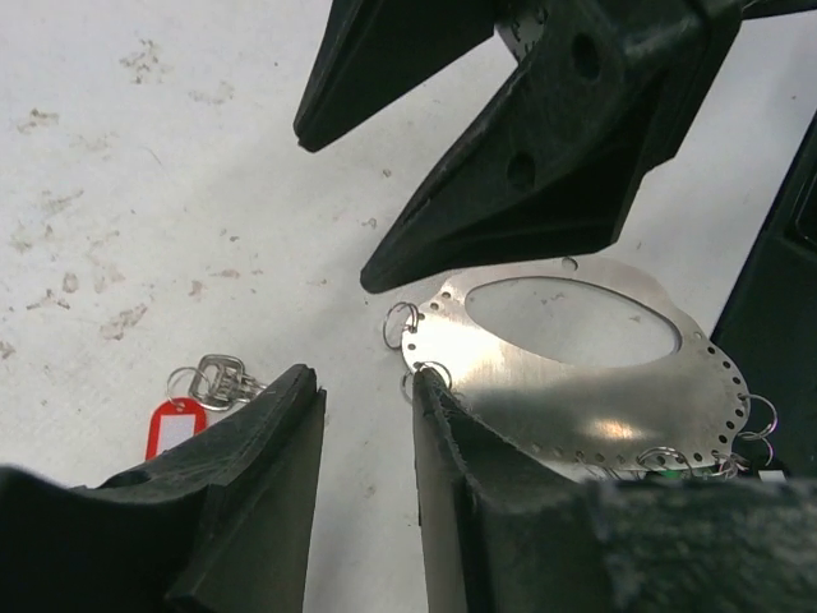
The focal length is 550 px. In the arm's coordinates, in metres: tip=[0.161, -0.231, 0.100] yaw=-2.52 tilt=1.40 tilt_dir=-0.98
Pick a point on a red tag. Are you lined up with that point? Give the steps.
Red tag: pixel (176, 422)
Spot straight below the gripper: (330, 463)
Error right in the image ~ -0.065 m
Error up in the image ~ 0.013 m
Image right, in the arm's axes = (cos(yaw), sin(yaw)) = (cos(-2.52), sin(-2.52)) = (-0.813, -0.582)
Image up, in the arm's axes = (-sin(yaw), cos(yaw)) = (0.582, -0.813)
Move = error right * image right + error up * image up = -0.065 * (-0.813, -0.582) + 0.013 * (0.582, -0.813) = (0.060, 0.027) m
Goal = tip + move = (0.161, -0.231) + (0.060, 0.027) = (0.221, -0.204) m
Length of the move = sqrt(0.060**2 + 0.027**2) = 0.066 m
Lined up (within 0.02 m)? 0.066 >= 0.02, so no
